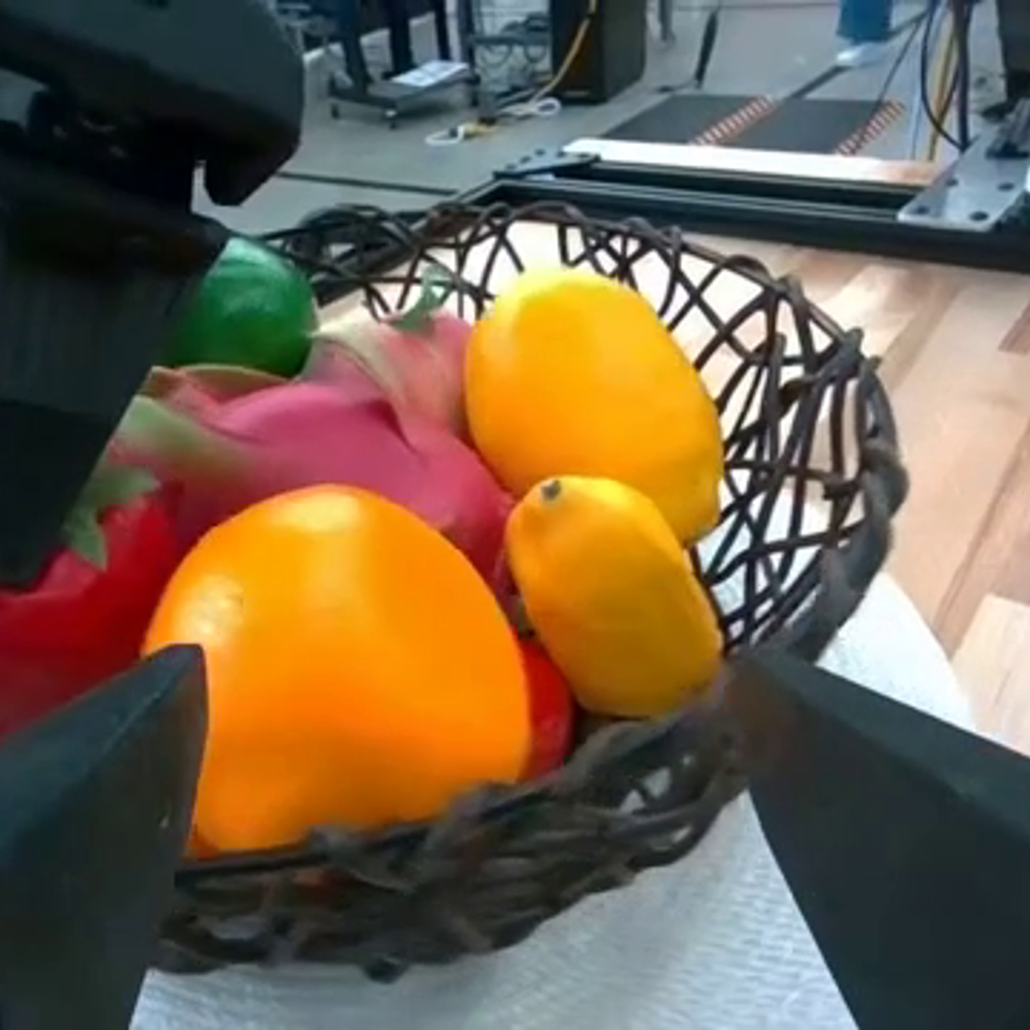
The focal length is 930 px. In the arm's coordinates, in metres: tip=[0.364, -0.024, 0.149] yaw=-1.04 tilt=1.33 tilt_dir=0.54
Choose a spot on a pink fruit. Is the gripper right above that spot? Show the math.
Pink fruit: pixel (321, 430)
Spot straight below the gripper: below the image
Error right in the image ≈ -0.031 m
Error up in the image ≈ 0.140 m
Image right, in the arm's axes = (cos(yaw), sin(yaw)) = (cos(-1.04), sin(-1.04)) = (0.506, -0.862)
Image up, in the arm's axes = (-sin(yaw), cos(yaw)) = (0.862, 0.506)
Move = error right * image right + error up * image up = -0.031 * (0.506, -0.862) + 0.140 * (0.862, 0.506) = (0.105, 0.098) m
Goal = tip + move = (0.364, -0.024) + (0.105, 0.098) = (0.469, 0.074) m
Distance to move = sqrt(0.105^2 + 0.098^2) = 0.144 m
Lined up (within 0.02 m)? 0.144 >= 0.02, so no
